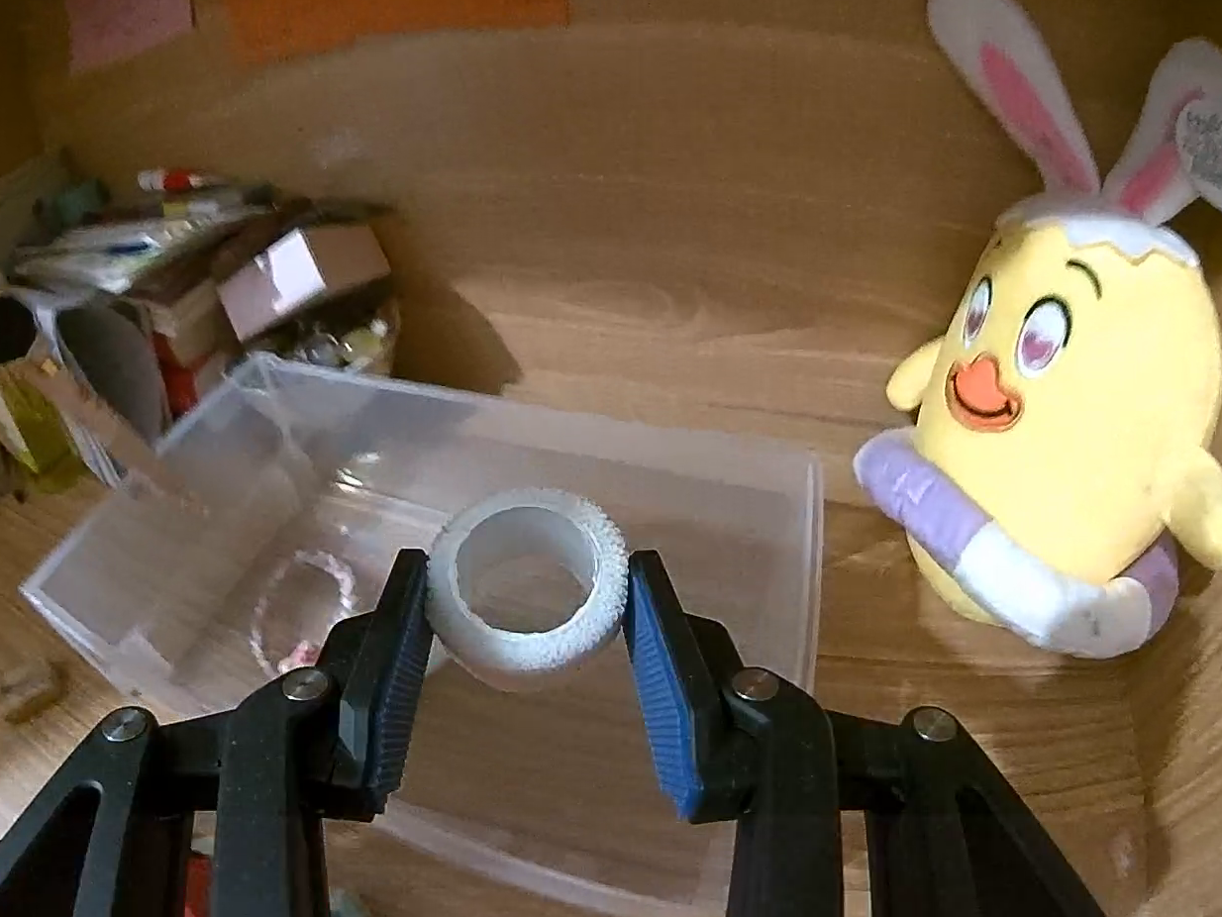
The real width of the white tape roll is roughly 0.04m.
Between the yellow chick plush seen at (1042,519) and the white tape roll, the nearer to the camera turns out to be the white tape roll.
